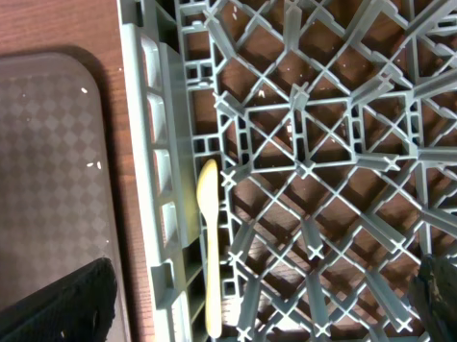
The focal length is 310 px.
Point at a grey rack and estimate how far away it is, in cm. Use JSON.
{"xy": [167, 142], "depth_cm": 23.5}
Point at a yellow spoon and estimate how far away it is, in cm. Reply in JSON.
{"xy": [208, 200], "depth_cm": 26.9}
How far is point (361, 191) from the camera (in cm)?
28.8
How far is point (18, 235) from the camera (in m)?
0.318
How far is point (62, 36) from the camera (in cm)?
30.2
